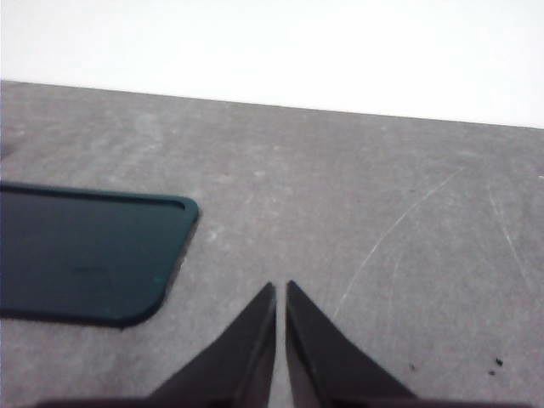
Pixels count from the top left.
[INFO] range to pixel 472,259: 35.8 cm
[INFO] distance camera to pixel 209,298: 29.1 cm
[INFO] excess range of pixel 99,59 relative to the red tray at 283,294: red tray not found
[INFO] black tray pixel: 84,254
